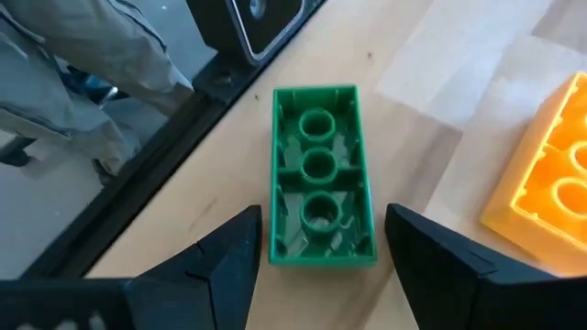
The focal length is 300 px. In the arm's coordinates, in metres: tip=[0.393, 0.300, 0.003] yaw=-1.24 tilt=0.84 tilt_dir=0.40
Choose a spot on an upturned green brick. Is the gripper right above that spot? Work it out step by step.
Upturned green brick: at (320, 191)
Spot straight below the gripper: (327, 216)
Offset right in the picture ≈ -0.002 m
Offset up in the picture ≈ 0.007 m
Picture right, in the arm's axes = (cos(yaw), sin(yaw)) = (cos(-1.24), sin(-1.24)) = (0.325, -0.946)
Picture up, in the arm's axes = (-sin(yaw), cos(yaw)) = (0.946, 0.325)
Move = offset right × picture right + offset up × picture up = -0.002 × (0.325, -0.946) + 0.007 × (0.946, 0.325) = (0.006, 0.004) m
New position = tip + move = (0.393, 0.300) + (0.006, 0.004) = (0.399, 0.304) m
Length of the move = √(0.006² + 0.004²) = 0.007 m
Lined up (within 0.02 m)? 0.007 < 0.02, so yes
